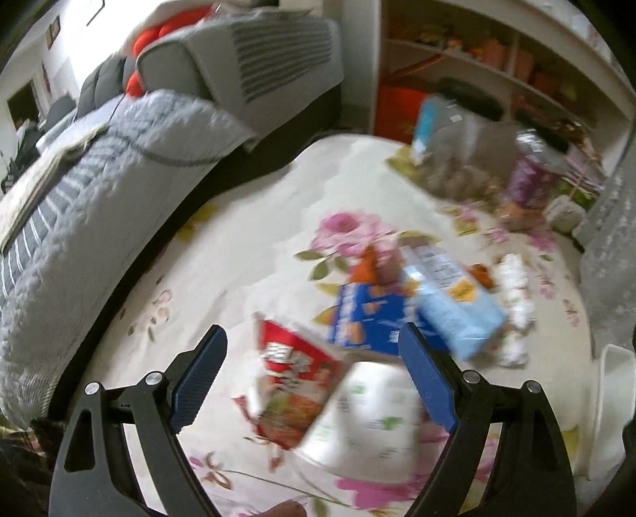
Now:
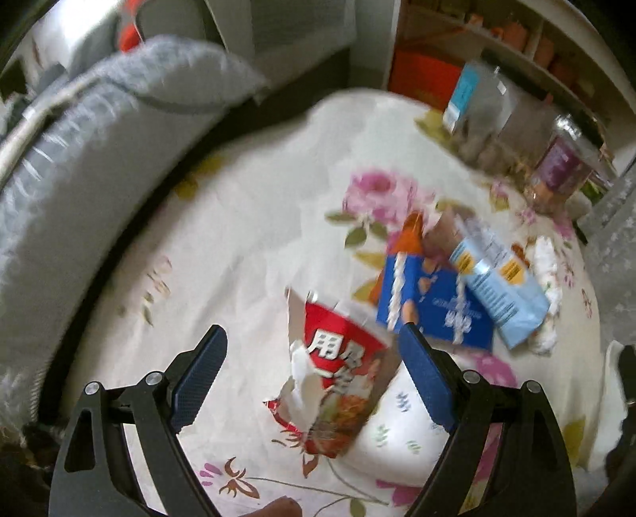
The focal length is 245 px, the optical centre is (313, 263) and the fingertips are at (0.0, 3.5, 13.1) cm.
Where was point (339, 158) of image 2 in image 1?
[312, 202]
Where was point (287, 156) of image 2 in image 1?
[269, 203]
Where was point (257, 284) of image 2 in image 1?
[238, 312]
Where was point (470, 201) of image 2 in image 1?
[434, 229]
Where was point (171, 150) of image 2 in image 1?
[171, 198]
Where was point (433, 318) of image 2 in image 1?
[378, 336]
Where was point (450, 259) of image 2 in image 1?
[399, 285]
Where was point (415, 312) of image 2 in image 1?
[362, 331]
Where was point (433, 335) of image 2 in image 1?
[379, 350]
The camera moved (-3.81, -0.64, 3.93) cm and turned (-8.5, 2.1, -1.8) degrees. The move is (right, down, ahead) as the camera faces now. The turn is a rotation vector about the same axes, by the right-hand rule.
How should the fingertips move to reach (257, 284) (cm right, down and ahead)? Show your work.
Match in image 1: (238, 312)
Lens distortion: too large to triangulate
Depth by eye ≈ 18.8 cm
Right of the camera = (x - centre x) * depth / focal length = (257 - 313) * 18.8 / 245 = -4.3 cm
Down from the camera = (y - centre y) * depth / focal length = (284 - 263) * 18.8 / 245 = 1.6 cm
From the fingertips = (right, down, depth) - fingertips = (-4.3, 1.6, 18.8) - (0.0, 3.5, 13.1) = (-4.3, -1.9, 5.7) cm
Between the fingers? no
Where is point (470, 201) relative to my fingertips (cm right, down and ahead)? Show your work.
Match in image 1: (434, 229)
Lens distortion: too large to triangulate
Depth by eye ≈ 22.7 cm
Right of the camera ≈ 17.6 cm
Down from the camera ≈ -7.0 cm
From the fingertips = (right, down, depth) - fingertips = (17.6, -7.0, 22.7) - (0.0, 3.5, 13.1) = (17.6, -10.5, 9.6) cm
Between the fingers? no
